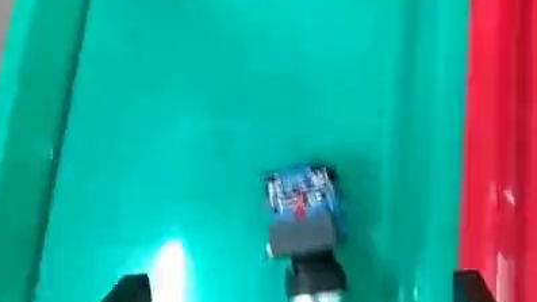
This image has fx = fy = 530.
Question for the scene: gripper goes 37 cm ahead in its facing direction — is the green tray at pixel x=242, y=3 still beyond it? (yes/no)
No.
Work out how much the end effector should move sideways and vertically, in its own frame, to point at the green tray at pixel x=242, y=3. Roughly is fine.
Left by 5 cm / up by 9 cm.
